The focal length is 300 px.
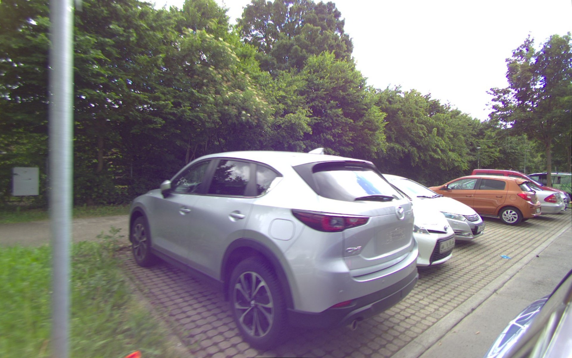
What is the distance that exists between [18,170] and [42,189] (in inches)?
34.7

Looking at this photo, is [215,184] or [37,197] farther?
[37,197]

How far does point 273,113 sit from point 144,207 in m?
9.99

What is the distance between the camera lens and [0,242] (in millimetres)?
5078

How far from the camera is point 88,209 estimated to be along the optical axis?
8.86 meters

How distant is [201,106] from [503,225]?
32.2 feet

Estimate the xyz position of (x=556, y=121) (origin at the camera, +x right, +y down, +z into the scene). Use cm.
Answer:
(1515, -288, 1636)

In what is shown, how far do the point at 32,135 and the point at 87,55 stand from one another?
12101 mm

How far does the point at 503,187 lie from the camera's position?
9.44 m

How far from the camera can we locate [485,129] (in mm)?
31761

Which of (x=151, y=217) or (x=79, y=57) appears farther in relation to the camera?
(x=151, y=217)

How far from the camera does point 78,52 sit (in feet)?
5.00

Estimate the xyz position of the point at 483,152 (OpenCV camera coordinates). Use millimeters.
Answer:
(20923, -2330, 30686)

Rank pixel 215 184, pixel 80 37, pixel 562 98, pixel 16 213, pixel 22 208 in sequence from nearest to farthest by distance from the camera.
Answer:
pixel 80 37 < pixel 215 184 < pixel 16 213 < pixel 22 208 < pixel 562 98

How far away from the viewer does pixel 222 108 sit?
9.86 metres

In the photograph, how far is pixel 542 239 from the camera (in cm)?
715

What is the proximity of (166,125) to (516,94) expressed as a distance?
18322 millimetres

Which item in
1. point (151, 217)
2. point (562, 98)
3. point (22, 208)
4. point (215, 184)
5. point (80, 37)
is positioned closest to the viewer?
point (80, 37)

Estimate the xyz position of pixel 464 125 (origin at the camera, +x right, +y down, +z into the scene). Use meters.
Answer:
(17.95, -4.72, 29.04)

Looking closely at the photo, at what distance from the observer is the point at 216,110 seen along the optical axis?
31.4ft

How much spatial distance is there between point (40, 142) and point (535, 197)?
16.8 metres

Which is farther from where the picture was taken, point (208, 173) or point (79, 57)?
point (208, 173)

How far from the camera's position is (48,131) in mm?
9130
